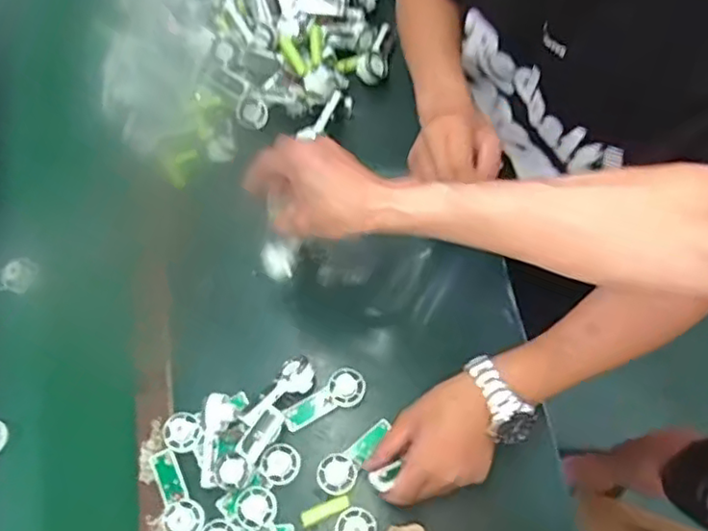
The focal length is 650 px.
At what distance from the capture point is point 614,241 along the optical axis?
0.437 metres

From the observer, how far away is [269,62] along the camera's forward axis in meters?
0.807

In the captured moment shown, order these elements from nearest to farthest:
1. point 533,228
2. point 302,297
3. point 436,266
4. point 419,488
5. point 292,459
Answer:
point 533,228
point 419,488
point 292,459
point 436,266
point 302,297

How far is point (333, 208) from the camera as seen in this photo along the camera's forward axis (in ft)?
1.785

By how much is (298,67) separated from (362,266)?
0.854ft

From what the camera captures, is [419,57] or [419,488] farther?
[419,57]

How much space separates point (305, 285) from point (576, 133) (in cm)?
38.2

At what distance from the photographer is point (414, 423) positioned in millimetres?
620

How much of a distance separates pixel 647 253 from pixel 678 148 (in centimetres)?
21.7

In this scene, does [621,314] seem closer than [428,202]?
No

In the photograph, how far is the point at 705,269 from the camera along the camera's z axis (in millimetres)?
403

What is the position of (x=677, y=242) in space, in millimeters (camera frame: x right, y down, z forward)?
(205, -14, 411)

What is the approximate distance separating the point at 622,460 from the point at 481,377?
69.4 centimetres

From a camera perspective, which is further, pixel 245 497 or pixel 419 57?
pixel 419 57

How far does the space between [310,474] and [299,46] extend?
0.517 metres

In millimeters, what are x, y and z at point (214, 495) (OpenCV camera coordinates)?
(-142, 234, 660)

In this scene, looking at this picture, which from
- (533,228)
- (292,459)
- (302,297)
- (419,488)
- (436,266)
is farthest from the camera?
(302,297)

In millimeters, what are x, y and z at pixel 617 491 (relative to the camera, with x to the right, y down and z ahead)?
(465, 398, 1147)

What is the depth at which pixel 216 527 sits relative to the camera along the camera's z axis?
64.7 centimetres

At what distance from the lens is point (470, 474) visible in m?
0.602

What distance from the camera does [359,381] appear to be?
0.708 meters

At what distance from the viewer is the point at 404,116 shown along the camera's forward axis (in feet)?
2.794

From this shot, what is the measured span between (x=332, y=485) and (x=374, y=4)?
2.093ft
